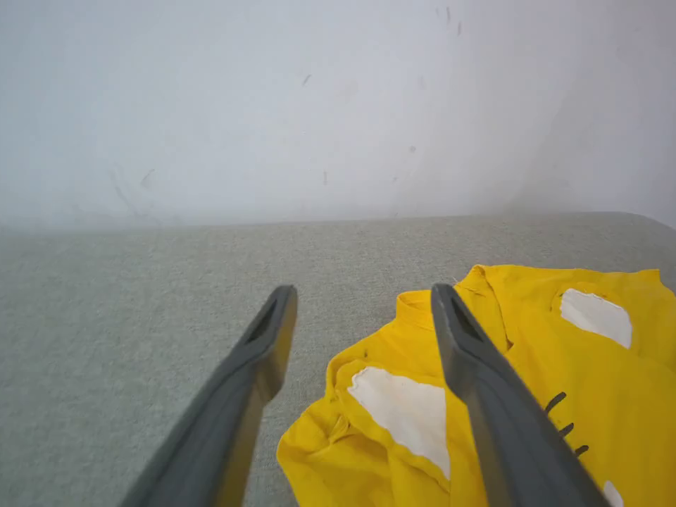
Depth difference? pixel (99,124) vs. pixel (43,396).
Approx. 0.186 meters
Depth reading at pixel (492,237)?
Approx. 0.410 meters
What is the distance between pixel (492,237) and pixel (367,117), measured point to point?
Approx. 0.220 meters
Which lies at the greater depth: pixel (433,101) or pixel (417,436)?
Pixel (433,101)
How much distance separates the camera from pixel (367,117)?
Approx. 0.439 meters
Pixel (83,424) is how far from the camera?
Approx. 0.204 meters
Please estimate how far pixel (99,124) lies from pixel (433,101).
Approx. 0.393 meters
